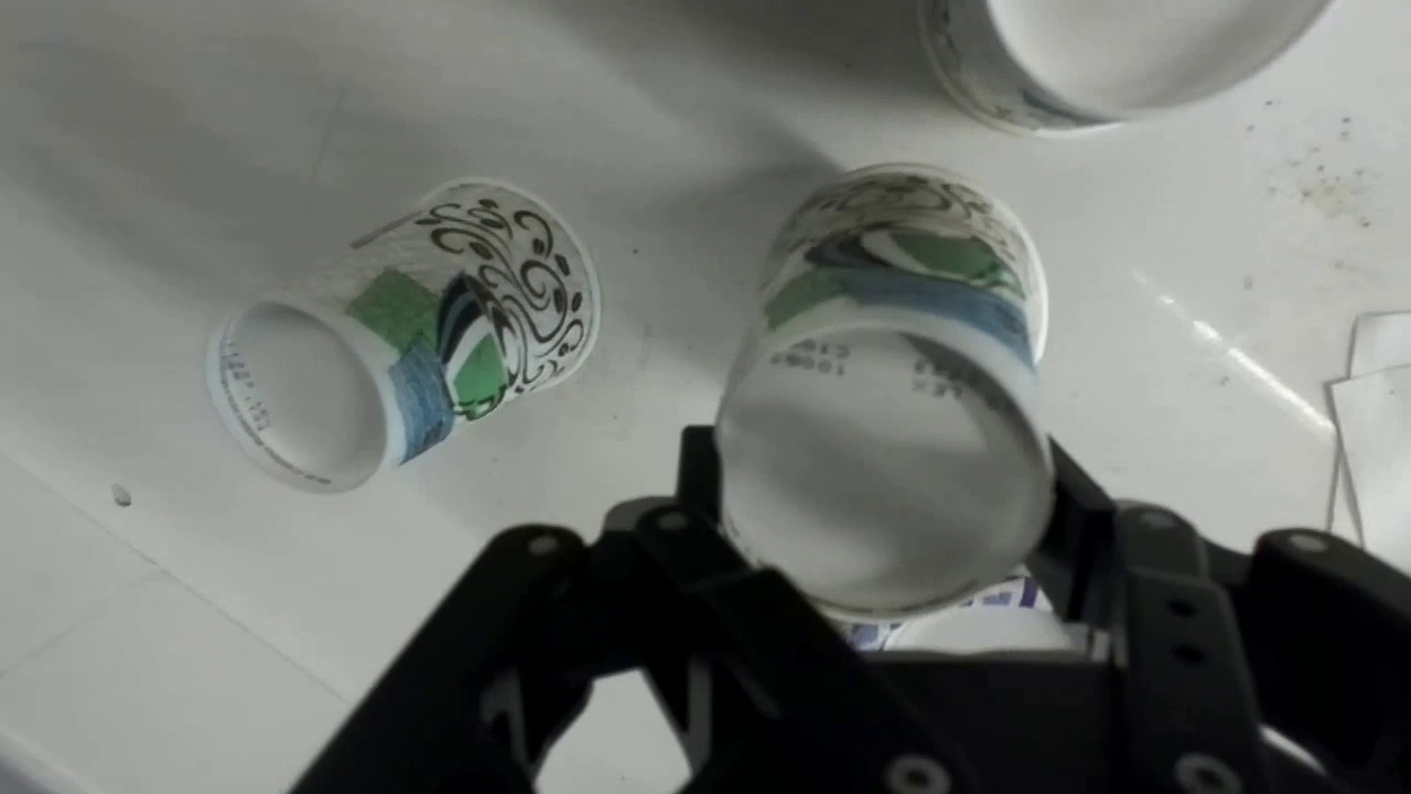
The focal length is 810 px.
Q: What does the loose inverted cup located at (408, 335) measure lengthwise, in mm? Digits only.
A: 129
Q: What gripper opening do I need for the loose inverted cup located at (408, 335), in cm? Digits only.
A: 6.0
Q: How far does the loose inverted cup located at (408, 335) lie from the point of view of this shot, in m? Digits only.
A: 0.226
